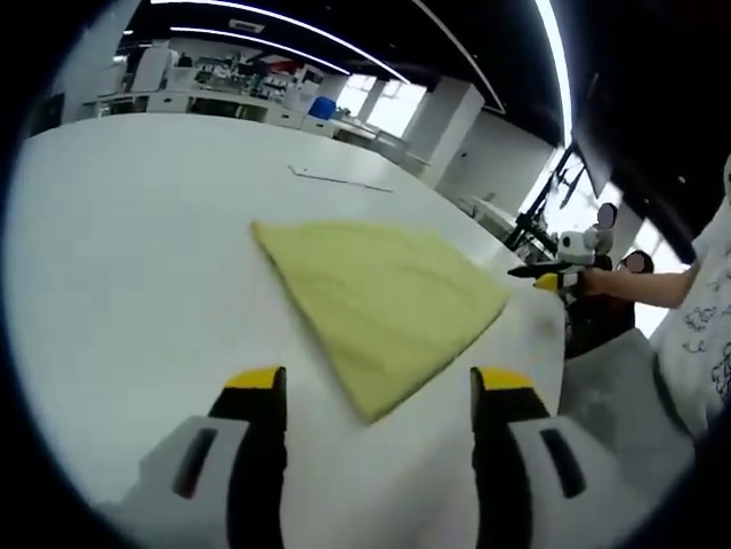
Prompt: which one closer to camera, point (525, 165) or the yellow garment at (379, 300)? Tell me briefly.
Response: Looks like the yellow garment at (379, 300).

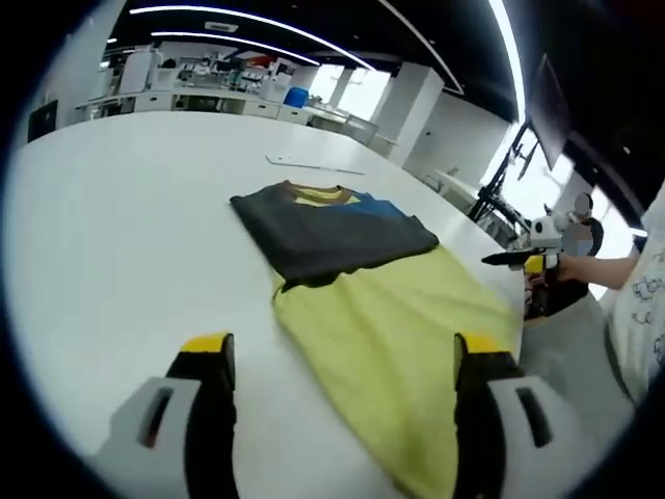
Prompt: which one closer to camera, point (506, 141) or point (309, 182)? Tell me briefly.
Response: Looks like point (309, 182).

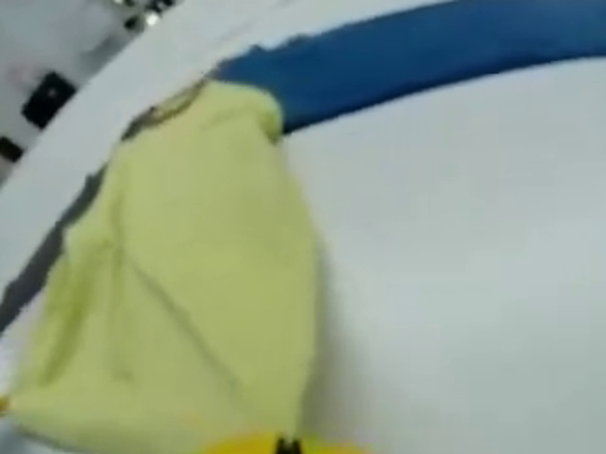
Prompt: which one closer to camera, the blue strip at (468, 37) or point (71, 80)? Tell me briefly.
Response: Looks like the blue strip at (468, 37).

